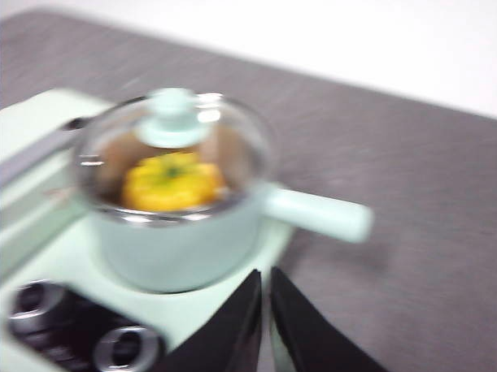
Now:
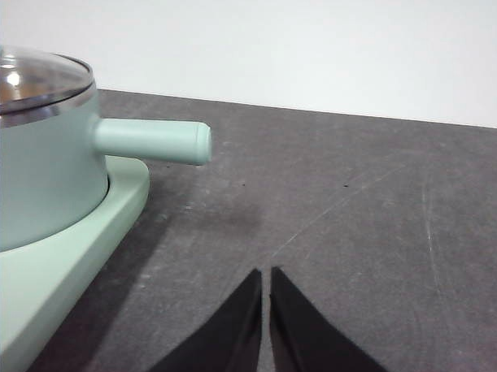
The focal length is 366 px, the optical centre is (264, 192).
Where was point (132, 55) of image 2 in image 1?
[281, 31]
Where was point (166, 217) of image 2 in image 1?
[301, 242]
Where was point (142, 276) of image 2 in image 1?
hidden
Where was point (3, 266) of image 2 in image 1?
[191, 307]
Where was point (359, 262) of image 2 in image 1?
[482, 340]
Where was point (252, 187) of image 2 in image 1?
[384, 217]
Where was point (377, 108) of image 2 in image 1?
out of view
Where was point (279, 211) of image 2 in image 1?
[408, 256]
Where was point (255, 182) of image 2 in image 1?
[387, 211]
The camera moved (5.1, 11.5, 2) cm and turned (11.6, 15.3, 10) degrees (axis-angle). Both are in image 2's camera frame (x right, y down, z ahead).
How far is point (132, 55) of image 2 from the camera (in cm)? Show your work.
Match in image 1: (281, 31)
Lens distortion: small
With the camera's turn undone = (281, 31) rotated by (-11.6, -15.3, -10) degrees = (163, 118)
Shift in y = 118 - 55 = 63 px
Pixels from centre = 118 - 192 = -74 px
Depth = (focal length · move down - pixels from centre · move ahead) / shift = (366 · 11.5 - (-74) · 2) / 63 = (4209 - (-148)) / 63 = 4357 / 63 = 69.2 cm
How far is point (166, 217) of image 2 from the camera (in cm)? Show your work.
Match in image 1: (301, 242)
Lens distortion: small
With the camera's turn undone = (301, 242) rotated by (-11.6, -15.3, -10) degrees = (218, 322)
Shift in y = 322 - 217 = 105 px
Pixels from centre = 322 - 192 = 130 px
Depth = (focal length · move down - pixels from centre · move ahead) / shift = (366 · 11.5 - 130 · 2) / 105 = (4209 - 260) / 105 = 3949 / 105 = 37.6 cm
